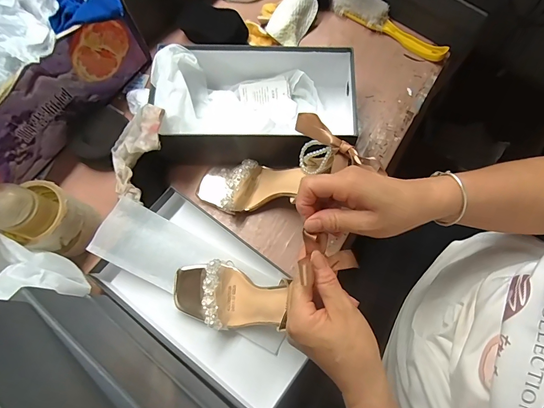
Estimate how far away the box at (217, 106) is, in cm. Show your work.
Endpoints: (148, 100), (356, 104)
Physical span ≈ 32.2 cm
Span in pixels = √((356 − 148)² + (104 − 100)²) = 208 px
Focal length ≈ 330 px
Depth = focal length × physical span / span in pixels = 330 × 32.2 / 208 = 51.1 cm
